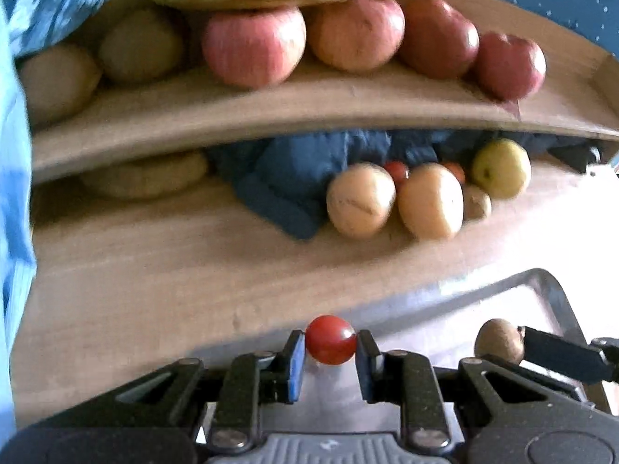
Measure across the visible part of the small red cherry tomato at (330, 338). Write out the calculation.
Physical size ≈ 2.1 cm
Endpoints: (330, 314), (330, 365)
Size in the image = 365 - 314 = 51 px
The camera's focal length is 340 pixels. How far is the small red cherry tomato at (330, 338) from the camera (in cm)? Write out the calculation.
Depth = focal length × physical size / size in the image = 340 × 2.1 / 51 = 14.0 cm
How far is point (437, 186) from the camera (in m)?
0.215
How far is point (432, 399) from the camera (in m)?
0.073
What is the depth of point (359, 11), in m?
0.175
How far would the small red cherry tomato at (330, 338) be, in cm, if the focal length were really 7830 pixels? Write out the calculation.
Depth = focal length × physical size / size in the image = 7830 × 2.1 / 51 = 322.4 cm
